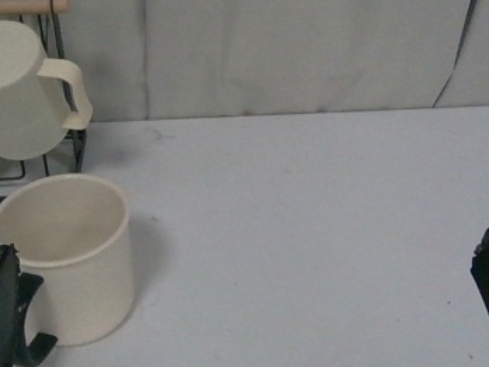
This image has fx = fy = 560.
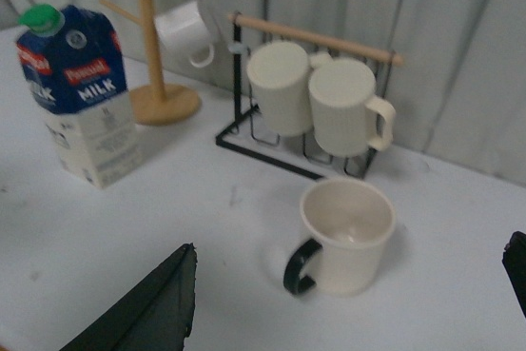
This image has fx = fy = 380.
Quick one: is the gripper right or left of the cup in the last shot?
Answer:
left
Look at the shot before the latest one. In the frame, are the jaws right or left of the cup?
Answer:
right
